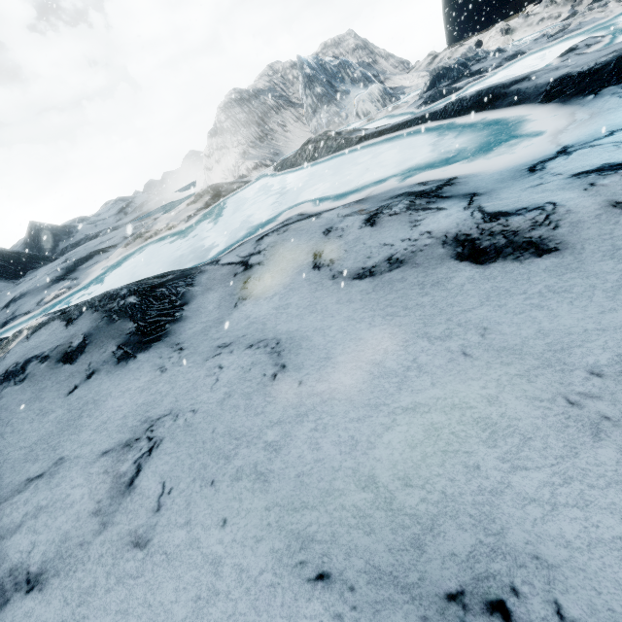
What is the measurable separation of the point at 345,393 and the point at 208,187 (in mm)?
18521

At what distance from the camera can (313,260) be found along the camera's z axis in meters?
5.05

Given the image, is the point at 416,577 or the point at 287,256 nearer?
the point at 416,577

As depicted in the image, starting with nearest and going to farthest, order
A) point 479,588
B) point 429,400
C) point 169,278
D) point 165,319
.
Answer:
point 479,588 < point 429,400 < point 165,319 < point 169,278

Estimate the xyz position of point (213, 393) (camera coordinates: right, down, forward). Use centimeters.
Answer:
(-105, 88, 334)

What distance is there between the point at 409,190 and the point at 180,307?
5.02 meters

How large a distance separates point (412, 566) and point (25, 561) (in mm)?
3074

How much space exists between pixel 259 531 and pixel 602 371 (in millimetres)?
2454

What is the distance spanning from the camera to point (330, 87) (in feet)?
77.2

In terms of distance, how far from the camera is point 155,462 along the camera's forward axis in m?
2.82

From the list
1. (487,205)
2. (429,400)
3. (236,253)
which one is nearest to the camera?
(429,400)

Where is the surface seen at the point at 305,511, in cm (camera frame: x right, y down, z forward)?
(-4, 132, 204)

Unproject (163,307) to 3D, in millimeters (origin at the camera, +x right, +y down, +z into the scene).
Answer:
(-2818, -65, 5953)

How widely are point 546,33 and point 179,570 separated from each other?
23.6 m

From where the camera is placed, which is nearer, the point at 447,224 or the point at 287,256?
the point at 447,224

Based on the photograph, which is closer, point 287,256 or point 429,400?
point 429,400

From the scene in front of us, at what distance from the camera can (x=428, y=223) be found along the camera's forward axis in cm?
416

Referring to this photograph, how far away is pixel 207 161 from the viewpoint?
76.6 ft

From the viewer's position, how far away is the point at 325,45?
27.3 m

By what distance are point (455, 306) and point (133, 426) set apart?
141 inches

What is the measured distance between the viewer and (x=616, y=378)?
1932 mm

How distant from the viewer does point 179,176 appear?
5212cm

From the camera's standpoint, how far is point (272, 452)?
2.51 metres
